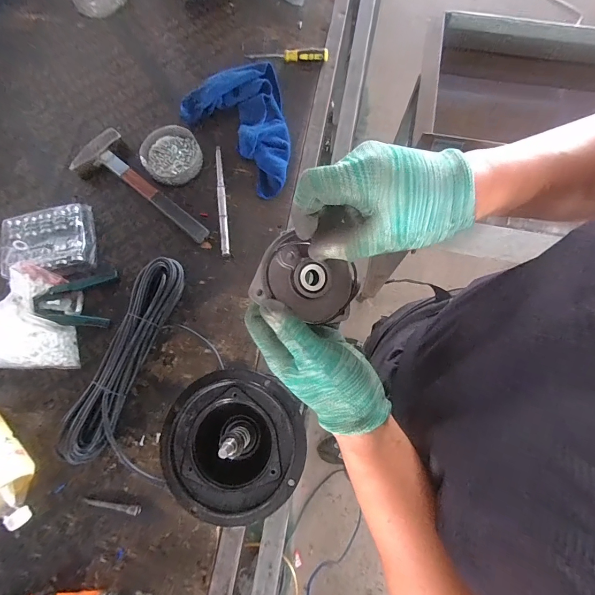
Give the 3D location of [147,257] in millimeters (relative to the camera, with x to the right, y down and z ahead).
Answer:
(-302, -81, 679)

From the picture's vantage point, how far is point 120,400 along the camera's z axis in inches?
22.44

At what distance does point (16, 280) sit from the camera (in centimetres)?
63.1

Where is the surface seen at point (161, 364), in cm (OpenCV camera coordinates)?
(-24.9, 12.3, 61.6)

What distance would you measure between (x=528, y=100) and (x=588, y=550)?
1315 mm

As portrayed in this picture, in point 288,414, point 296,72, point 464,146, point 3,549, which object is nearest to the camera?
point 288,414

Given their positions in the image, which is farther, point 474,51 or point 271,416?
point 474,51

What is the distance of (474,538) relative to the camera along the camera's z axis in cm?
20.5

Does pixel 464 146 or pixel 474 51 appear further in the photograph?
pixel 474 51

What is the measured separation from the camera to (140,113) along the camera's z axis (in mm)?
788

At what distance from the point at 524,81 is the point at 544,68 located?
0.183 feet

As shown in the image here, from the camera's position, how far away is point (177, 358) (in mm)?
618

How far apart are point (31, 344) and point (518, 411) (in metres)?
0.720

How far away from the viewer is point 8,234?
68.1 cm

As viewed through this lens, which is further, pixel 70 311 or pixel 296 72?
pixel 296 72

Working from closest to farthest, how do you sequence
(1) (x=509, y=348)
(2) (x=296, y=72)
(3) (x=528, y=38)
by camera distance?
(1) (x=509, y=348), (2) (x=296, y=72), (3) (x=528, y=38)

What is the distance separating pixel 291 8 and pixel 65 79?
23.65 inches

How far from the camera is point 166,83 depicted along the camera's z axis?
81.6 centimetres

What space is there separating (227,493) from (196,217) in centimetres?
53.3

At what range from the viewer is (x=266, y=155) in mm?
708

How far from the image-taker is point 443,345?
1.022 ft

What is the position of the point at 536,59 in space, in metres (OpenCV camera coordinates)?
(0.658, -0.653, 0.923)

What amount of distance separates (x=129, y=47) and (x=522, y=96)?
114.4 cm
